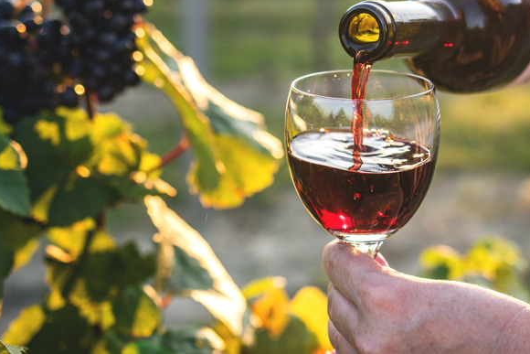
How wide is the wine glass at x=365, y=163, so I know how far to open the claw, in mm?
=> ~76 mm.
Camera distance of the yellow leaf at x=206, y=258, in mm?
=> ~625 mm.
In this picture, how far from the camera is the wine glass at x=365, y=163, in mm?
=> ~525 mm.
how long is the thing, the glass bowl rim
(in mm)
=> ~72 mm.
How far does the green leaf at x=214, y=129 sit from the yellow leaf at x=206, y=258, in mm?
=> ~79 mm.
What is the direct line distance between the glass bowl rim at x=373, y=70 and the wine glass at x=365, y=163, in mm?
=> ~57 mm.
